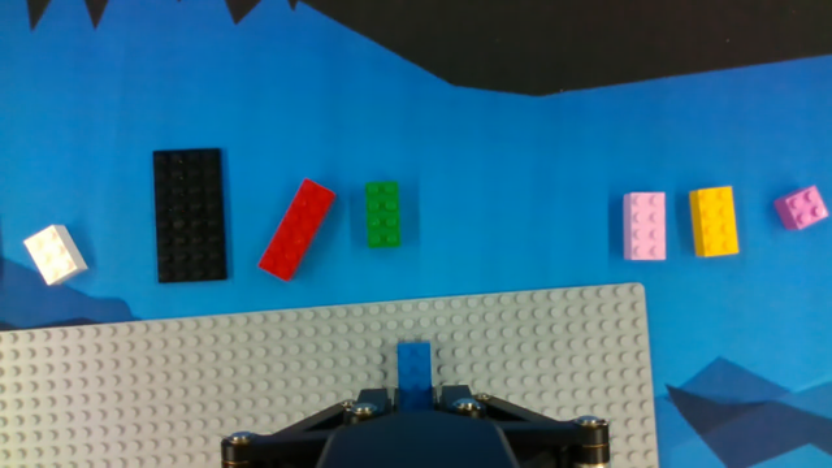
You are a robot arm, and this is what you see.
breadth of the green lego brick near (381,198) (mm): 16
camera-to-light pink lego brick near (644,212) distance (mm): 283
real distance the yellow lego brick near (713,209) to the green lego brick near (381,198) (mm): 160
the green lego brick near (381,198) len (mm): 31
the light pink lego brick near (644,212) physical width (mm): 19
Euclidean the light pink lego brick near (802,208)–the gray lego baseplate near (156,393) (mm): 326
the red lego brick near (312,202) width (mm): 16
